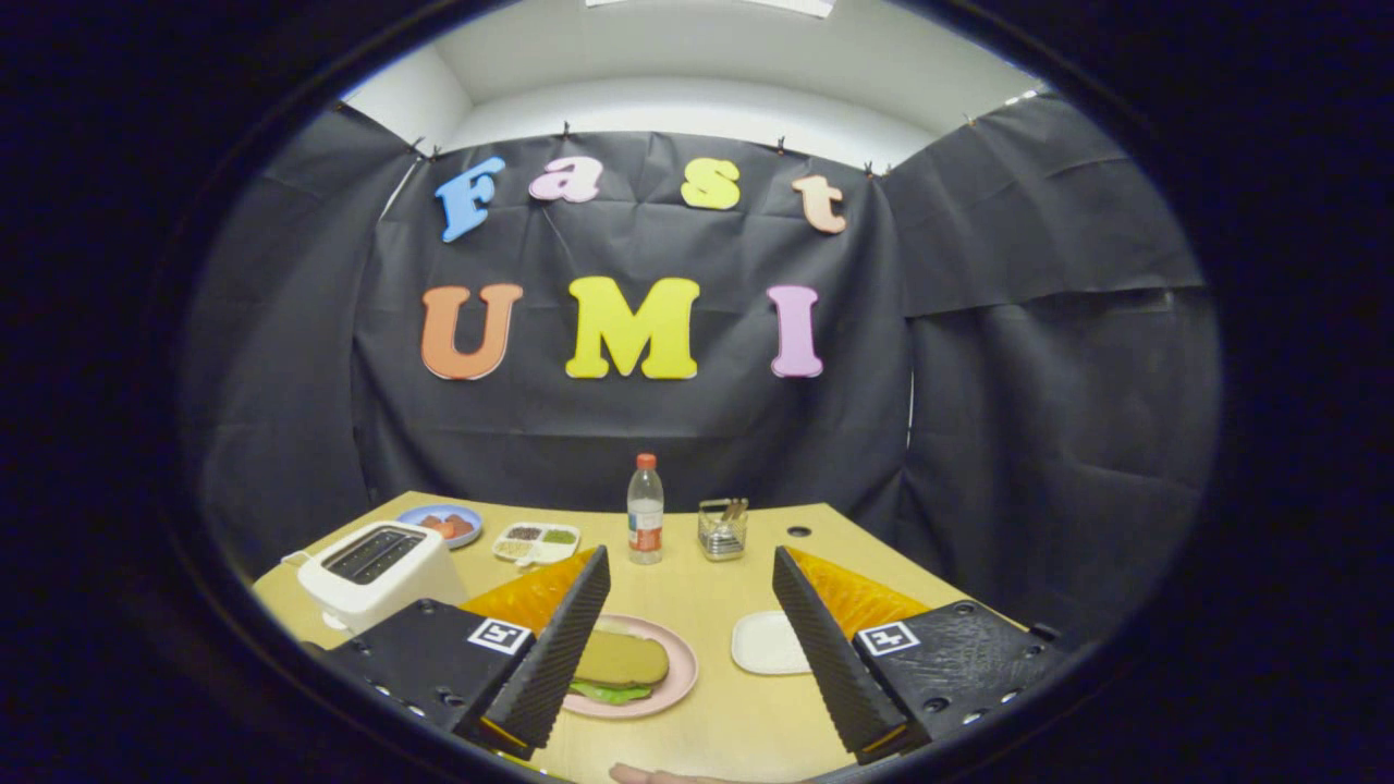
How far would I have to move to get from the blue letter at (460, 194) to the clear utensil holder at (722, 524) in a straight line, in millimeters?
About 1357 mm.

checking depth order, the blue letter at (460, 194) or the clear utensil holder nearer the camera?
The clear utensil holder.

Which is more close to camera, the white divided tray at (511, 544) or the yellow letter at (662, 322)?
The white divided tray.

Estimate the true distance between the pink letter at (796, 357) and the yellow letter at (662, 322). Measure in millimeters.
About 396 mm.

